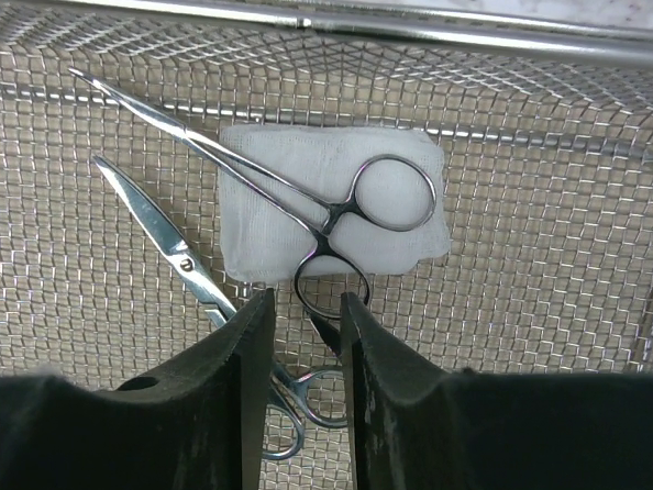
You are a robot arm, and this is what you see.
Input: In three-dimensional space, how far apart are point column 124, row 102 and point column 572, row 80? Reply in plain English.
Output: Best guess: 141mm.
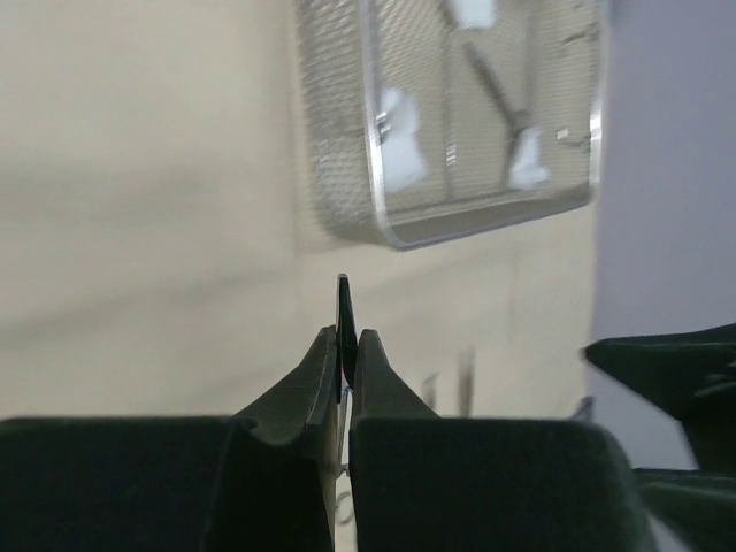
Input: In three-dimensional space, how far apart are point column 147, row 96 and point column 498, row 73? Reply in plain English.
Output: Best guess: 350mm.
